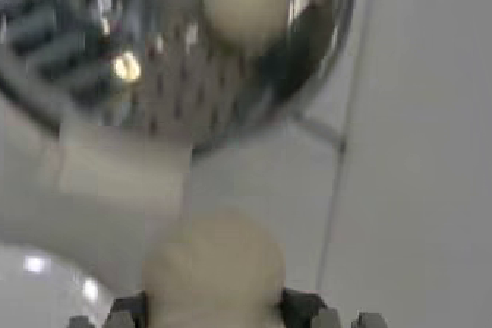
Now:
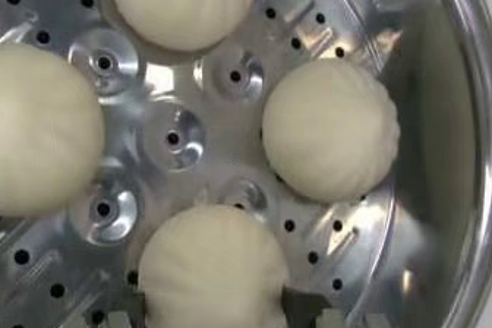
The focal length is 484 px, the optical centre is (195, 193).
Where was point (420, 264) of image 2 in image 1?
[288, 83]
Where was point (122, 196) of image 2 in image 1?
out of view
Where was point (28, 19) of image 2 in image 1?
out of view
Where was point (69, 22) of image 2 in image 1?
out of view
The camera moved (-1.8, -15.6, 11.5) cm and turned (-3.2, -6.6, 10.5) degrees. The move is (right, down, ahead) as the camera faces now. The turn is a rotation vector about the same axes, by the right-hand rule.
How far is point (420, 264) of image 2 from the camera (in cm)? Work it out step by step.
In image 1: (288, 83)
Lens distortion: small
With the camera's turn undone = (288, 83) rotated by (3.2, 6.6, -10.5) degrees = (324, 30)
Shift in y = 30 - 264 = -234 px
Pixels from centre = 30 - 193 = -163 px
Depth = (focal length · move down - pixels from centre · move ahead) / shift = (484 · (-15.6) - (-163) · 11.5) / (-234) = (-7550.4 - (-1874.5)) / (-234) = -5675.9 / (-234) = 24.3 cm
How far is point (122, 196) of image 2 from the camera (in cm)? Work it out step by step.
In image 1: out of view, so can't triangulate
Estimated depth ≈ 24.0 cm
